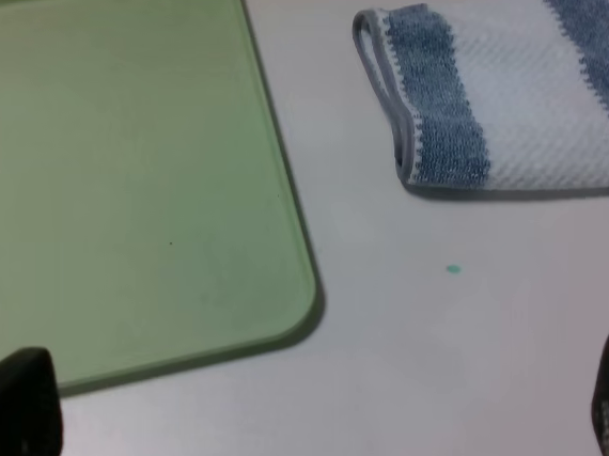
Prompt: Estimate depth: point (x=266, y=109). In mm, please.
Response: Around 490 millimetres.

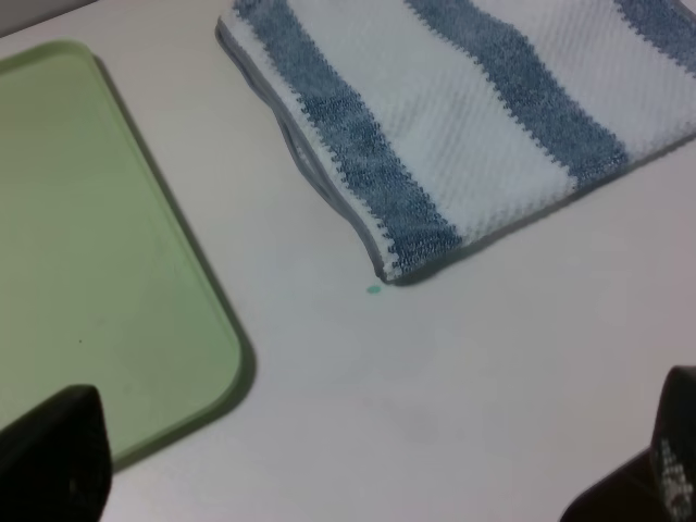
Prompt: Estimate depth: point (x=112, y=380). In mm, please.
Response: Around 399 millimetres.

